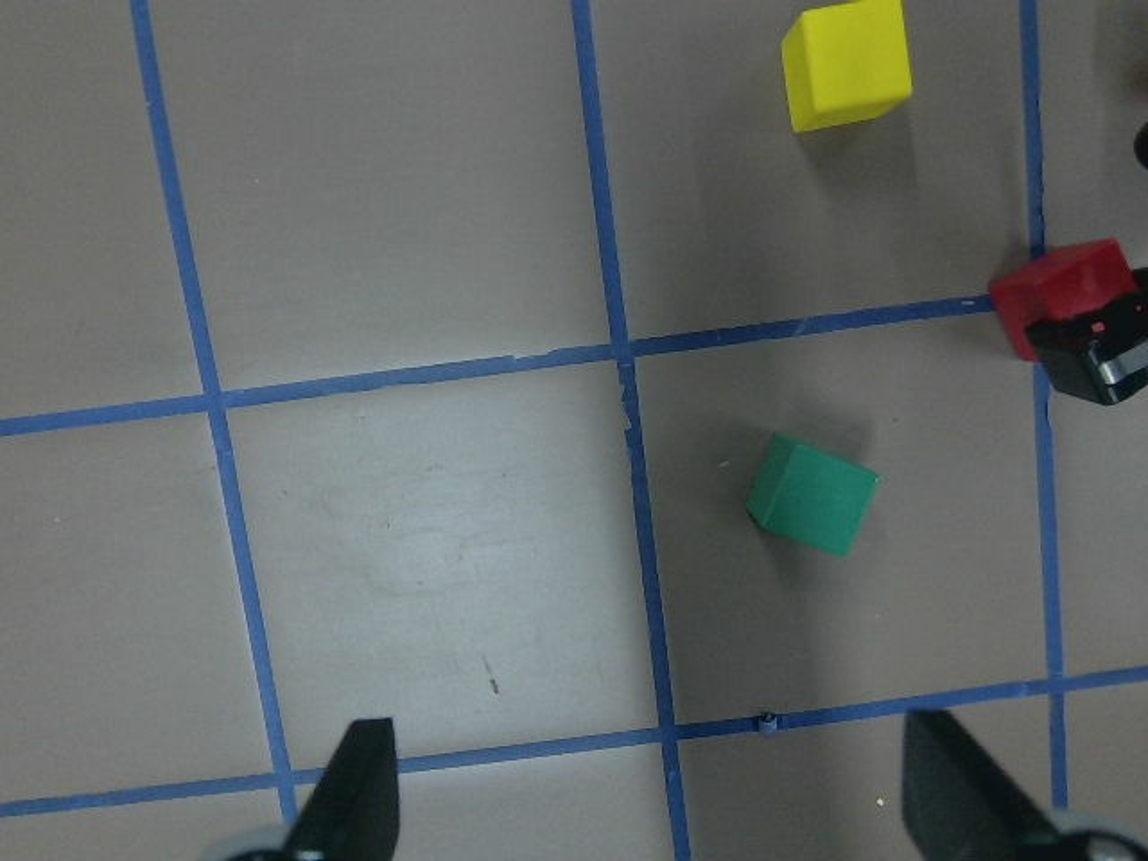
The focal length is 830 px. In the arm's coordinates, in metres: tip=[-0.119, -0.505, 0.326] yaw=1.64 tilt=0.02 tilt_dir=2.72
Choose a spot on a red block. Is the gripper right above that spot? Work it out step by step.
Red block: pixel (1069, 282)
Going straight down, the gripper lands at: (599, 476)
Gap right in the picture ≈ 0.242 m
Gap up in the picture ≈ 0.104 m
Picture right, in the arm's axes = (cos(yaw), sin(yaw)) = (cos(1.64), sin(1.64)) = (-0.069, 0.998)
Picture up, in the arm's axes = (-sin(yaw), cos(yaw)) = (-0.998, -0.069)
Move = gap right × picture right + gap up × picture up = 0.242 × (-0.069, 0.998) + 0.104 × (-0.998, -0.069) = (-0.120, 0.234) m
Target = tip + move = (-0.119, -0.505) + (-0.120, 0.234) = (-0.239, -0.271) m
Length of the move = √((-0.120)² + 0.234²) = 0.263 m
Lined up (within 0.02 m)? 0.263 ≥ 0.02, so no
